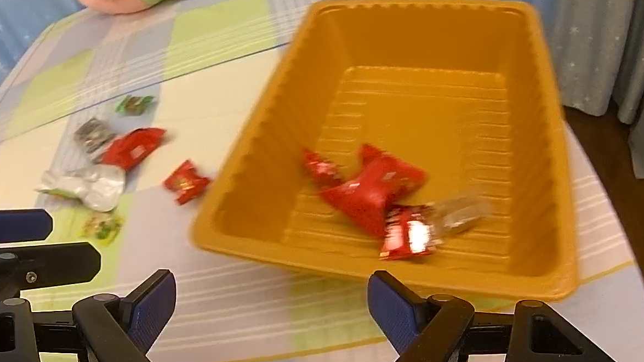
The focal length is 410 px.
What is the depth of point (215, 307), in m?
0.278
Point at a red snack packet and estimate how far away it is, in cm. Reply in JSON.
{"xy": [128, 150], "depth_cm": 38.9}
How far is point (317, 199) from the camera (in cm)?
31.1
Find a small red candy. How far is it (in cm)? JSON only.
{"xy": [326, 172], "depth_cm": 29.8}
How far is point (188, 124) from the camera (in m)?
0.420
